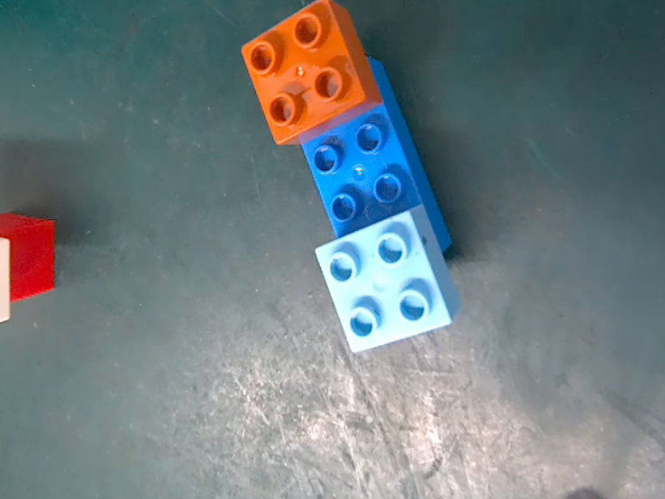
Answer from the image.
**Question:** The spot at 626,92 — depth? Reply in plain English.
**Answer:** The spot at 626,92 has a depth from the camera of 7 inches.

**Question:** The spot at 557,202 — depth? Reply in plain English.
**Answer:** The spot at 557,202 has a depth from the camera of 8 inches.

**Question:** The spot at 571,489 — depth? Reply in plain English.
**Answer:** The spot at 571,489 has a depth from the camera of 8 inches.

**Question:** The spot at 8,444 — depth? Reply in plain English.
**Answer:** The spot at 8,444 has a depth from the camera of 12 inches.

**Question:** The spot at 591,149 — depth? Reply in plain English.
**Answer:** The spot at 591,149 has a depth from the camera of 7 inches.

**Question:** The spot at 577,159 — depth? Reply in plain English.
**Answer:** The spot at 577,159 has a depth from the camera of 8 inches.

